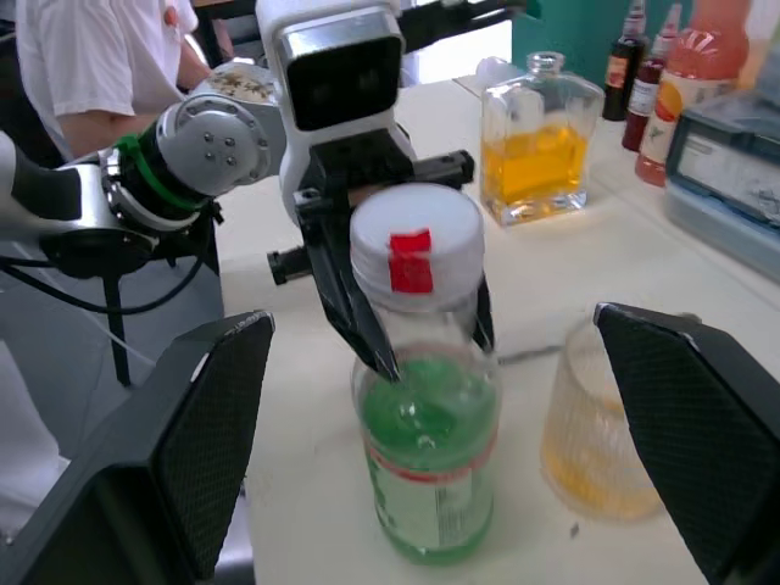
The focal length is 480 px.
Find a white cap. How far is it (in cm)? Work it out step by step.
Location: (432, 271)
Edges: (351, 247), (483, 247)
Span in the image = 483 - 351 = 132 px
Actual span ≈ 3.5 cm
Depth = focal length * actual span / span in the image = 480 * 3.5 / 132 = 12.7 cm
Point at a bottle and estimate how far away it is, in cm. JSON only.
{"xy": [708, 55], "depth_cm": 41.5}
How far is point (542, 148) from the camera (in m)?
0.414
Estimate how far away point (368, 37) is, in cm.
14.8
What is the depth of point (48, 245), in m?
0.297
